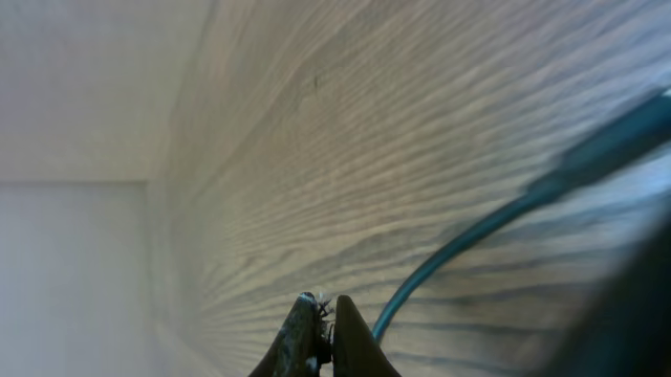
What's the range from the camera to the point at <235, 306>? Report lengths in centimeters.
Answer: I'd estimate 30.6 centimeters.
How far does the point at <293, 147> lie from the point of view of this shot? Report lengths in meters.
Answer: That's 0.209 meters.
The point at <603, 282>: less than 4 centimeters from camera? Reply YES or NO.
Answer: NO
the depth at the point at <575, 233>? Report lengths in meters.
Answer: Approximately 0.086 meters.
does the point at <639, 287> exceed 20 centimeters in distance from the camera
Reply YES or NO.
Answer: NO
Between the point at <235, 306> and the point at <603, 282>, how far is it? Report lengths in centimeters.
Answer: About 28.5 centimeters, straight-line.
